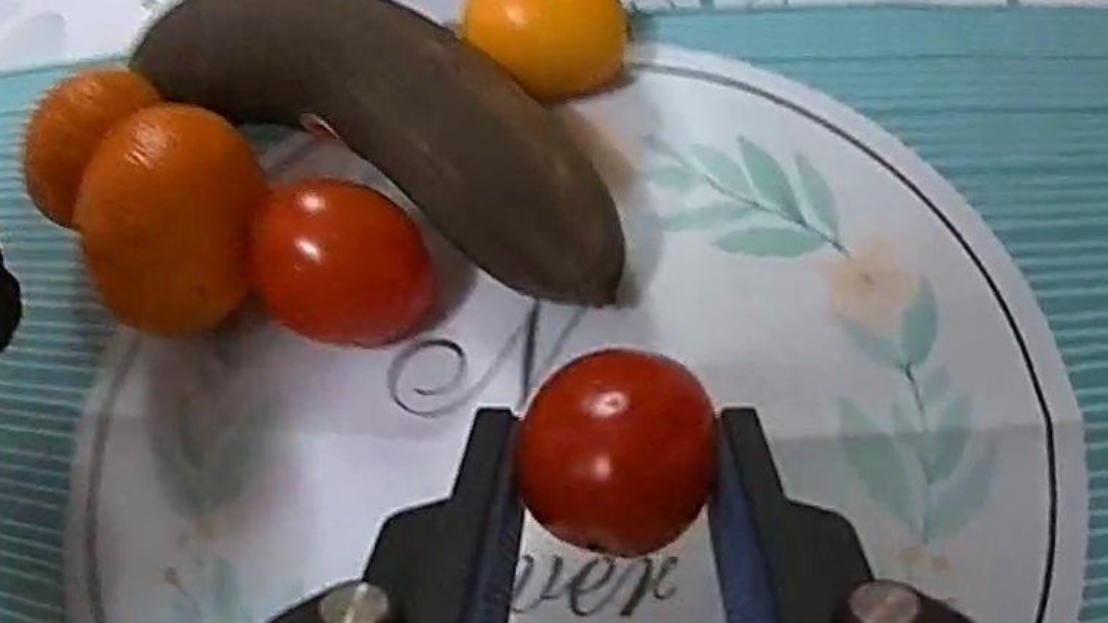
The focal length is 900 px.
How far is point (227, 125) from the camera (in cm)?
16.8
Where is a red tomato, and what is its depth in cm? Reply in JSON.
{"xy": [619, 450], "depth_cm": 10.3}
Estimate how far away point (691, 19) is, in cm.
21.8
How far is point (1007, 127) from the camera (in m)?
0.191
